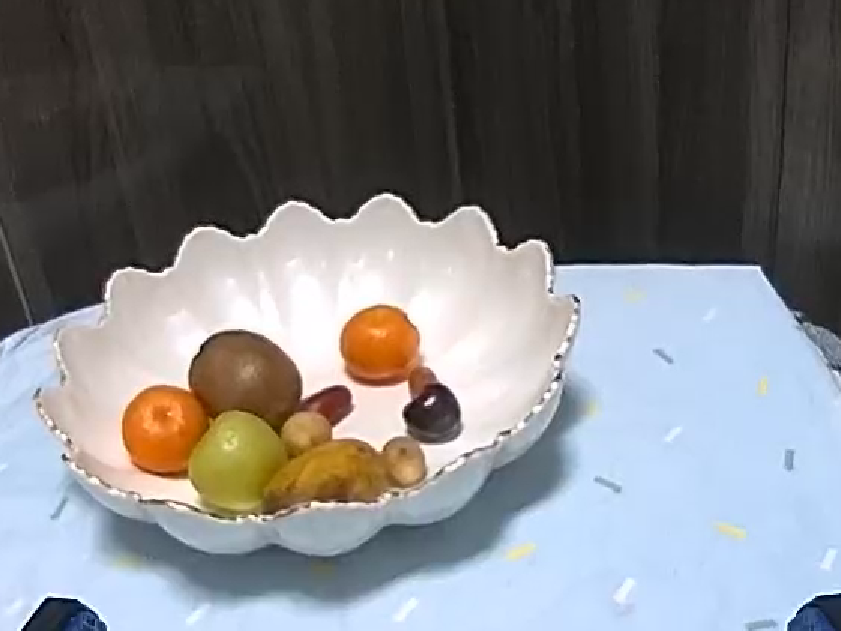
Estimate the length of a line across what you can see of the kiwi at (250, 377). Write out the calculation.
Actual size ≈ 6.2 cm
Edge pixels: (189, 365), (301, 387)
Apparent size = sqrt((301 - 189)^2 + (387 - 365)^2) = 114 px
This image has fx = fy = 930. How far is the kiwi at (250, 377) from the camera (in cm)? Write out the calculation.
Depth = focal length * actual size / apparent size = 930 * 6.2 / 114 = 50.6 cm
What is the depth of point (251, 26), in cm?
72.8
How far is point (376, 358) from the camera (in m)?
0.515
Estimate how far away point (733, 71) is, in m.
0.589
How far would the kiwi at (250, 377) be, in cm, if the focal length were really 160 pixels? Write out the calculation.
Depth = focal length * actual size / apparent size = 160 * 6.2 / 114 = 8.7 cm
